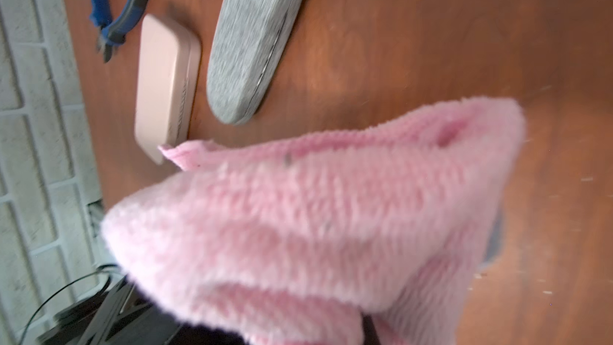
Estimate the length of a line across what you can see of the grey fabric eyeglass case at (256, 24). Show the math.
True size: about 6.1 cm
Edges: (220, 13), (288, 35)
Size in the image = sqrt((288 - 220)^2 + (35 - 13)^2) = 71 px
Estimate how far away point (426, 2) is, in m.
0.164
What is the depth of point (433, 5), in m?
0.162
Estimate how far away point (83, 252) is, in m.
0.615
